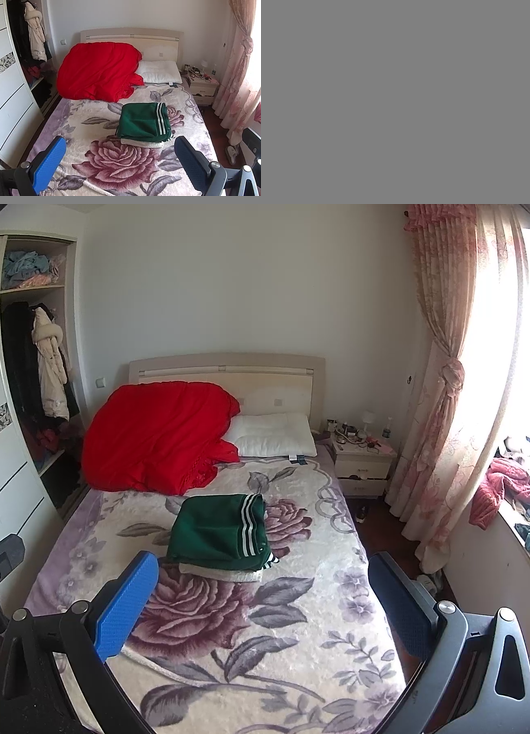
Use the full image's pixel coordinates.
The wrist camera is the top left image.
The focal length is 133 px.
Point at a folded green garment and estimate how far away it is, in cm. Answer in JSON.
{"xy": [143, 122], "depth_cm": 66.8}
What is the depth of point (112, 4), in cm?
120.7
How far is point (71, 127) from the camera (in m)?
0.878
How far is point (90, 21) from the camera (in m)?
1.350
